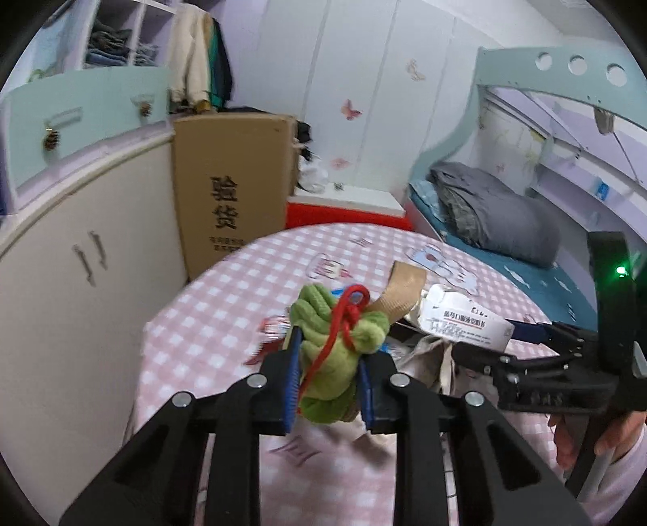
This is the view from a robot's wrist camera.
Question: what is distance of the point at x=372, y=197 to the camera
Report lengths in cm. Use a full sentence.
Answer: From where the picture was taken, the point at x=372, y=197 is about 146.0cm away.

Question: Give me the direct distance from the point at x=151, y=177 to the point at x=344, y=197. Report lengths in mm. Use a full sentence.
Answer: The 3D distance between the point at x=151, y=177 and the point at x=344, y=197 comes to 1018mm.

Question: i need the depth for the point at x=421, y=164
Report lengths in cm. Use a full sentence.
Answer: The z-distance from the camera to the point at x=421, y=164 is 147.9cm.

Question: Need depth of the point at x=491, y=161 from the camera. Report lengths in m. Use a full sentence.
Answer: In camera coordinates, the point at x=491, y=161 has a depth of 1.432m.

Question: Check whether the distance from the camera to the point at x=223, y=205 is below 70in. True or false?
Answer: True.

